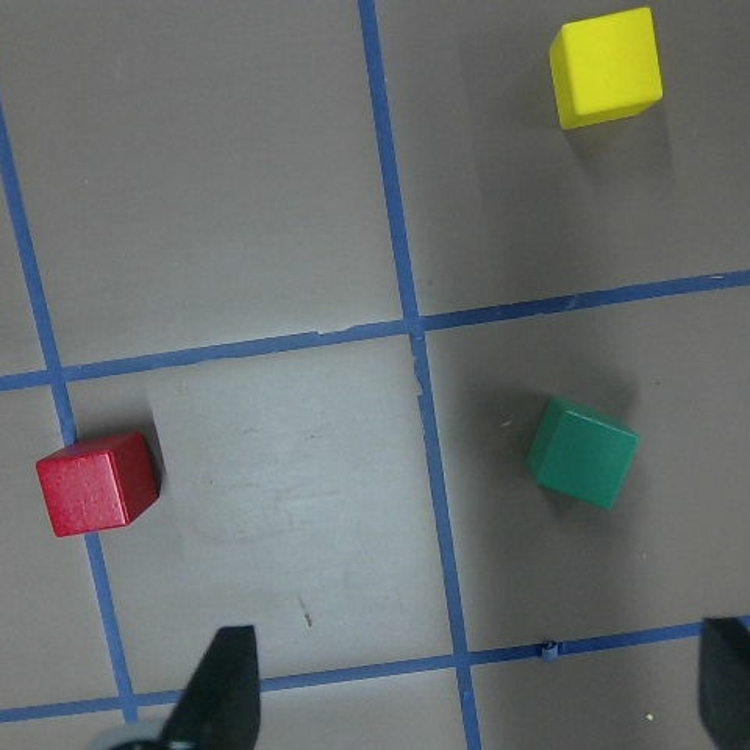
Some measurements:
> What side-to-side motion aligns the claw with the yellow cube seen at <605, 58> (millimeters)?
89 millimetres to the right
> How far would my fingertips travel in a straight line to get to the red block seen at <97, 483> (millimeters)?
348 millimetres
> For alignment with the yellow cube seen at <605, 58>, how much vertical motion in the tool frame does the gripper need (millimeters)?
204 millimetres up
> After going 200 millimetres forward, am I still short of the green cube seen at <580, 457>? True or false?
true
> how far ahead along the gripper direction is the yellow cube seen at <605, 58>
Report lengths in millimeters.
262 millimetres
> In which direction and by how much should the end effector translate sideways to align with the green cube seen at <580, 457> (millimeters)?
83 millimetres to the right
